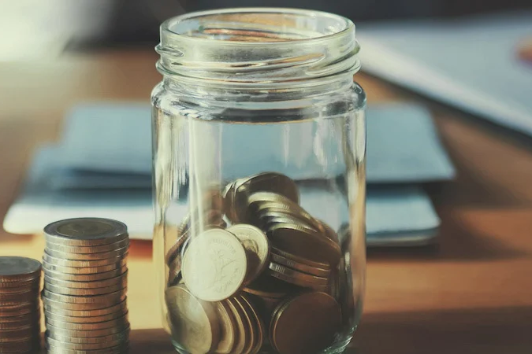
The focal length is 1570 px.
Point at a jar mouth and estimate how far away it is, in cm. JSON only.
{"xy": [257, 46], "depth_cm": 46.8}
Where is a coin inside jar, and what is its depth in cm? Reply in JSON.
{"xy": [214, 264], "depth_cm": 47.4}
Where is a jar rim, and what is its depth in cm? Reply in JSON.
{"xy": [258, 9], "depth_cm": 51.3}
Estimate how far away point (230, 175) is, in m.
0.50
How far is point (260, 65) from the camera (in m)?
0.47
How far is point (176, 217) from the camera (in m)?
0.51
